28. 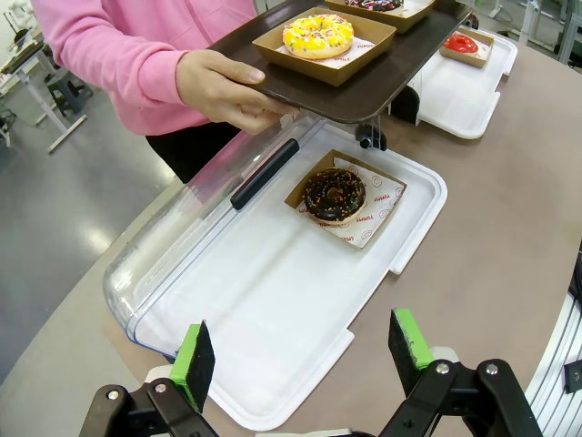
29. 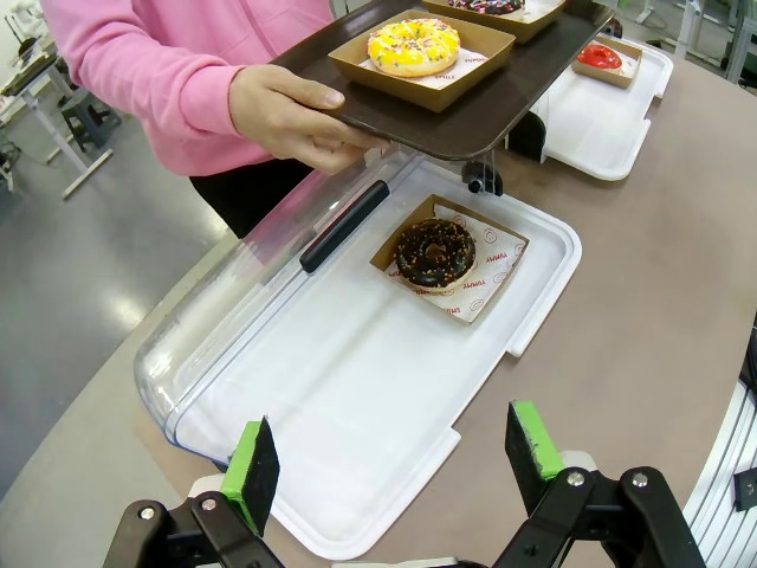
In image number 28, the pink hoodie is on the left.
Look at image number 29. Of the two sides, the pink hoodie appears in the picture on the left.
